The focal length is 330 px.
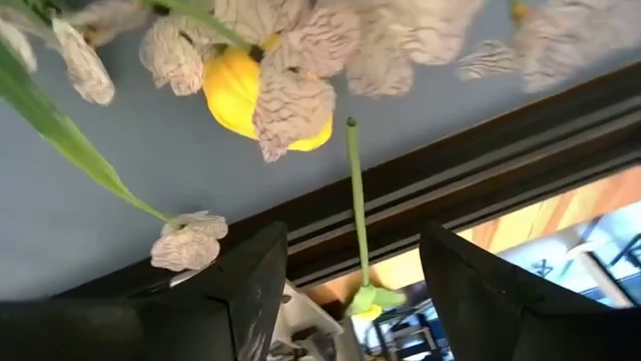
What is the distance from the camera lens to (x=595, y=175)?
0.20 meters

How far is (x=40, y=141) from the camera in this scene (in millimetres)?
113

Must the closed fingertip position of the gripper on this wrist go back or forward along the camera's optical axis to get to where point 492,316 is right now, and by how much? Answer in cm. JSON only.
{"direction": "back", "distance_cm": 4.3}

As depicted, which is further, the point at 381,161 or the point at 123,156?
the point at 381,161

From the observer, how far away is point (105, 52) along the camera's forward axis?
0.10 metres

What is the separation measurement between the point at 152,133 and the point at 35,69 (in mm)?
37

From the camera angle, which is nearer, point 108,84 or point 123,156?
point 108,84

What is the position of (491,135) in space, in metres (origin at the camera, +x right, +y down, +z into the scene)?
(0.084, -0.023, 0.160)

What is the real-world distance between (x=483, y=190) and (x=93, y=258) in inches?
8.74

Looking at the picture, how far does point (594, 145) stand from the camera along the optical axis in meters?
0.18

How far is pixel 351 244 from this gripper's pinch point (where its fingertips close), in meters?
0.09

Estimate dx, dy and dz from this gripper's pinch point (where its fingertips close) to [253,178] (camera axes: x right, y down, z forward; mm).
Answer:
(-44, -20, 42)

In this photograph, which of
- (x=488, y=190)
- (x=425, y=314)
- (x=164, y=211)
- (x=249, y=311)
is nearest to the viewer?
(x=249, y=311)

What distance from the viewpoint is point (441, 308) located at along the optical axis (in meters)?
0.09

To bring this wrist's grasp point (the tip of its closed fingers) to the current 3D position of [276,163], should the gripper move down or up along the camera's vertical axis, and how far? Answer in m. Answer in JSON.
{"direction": "up", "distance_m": 0.027}

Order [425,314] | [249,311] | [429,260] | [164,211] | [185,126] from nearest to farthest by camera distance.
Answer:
[249,311], [429,260], [185,126], [164,211], [425,314]

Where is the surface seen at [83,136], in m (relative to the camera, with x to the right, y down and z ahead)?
(-0.087, -0.016, 0.114)

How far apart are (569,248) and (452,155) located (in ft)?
10.24

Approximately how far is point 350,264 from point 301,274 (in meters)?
0.03

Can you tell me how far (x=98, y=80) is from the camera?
95 mm

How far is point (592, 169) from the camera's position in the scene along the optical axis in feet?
0.63

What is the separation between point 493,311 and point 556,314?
15 mm

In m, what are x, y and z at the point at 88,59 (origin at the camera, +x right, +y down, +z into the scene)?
(-0.064, -0.033, 0.086)

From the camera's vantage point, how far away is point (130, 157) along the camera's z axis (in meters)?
0.13

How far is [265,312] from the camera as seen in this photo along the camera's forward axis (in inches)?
3.14

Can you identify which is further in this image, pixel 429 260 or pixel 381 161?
pixel 381 161

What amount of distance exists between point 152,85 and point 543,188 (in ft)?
0.70
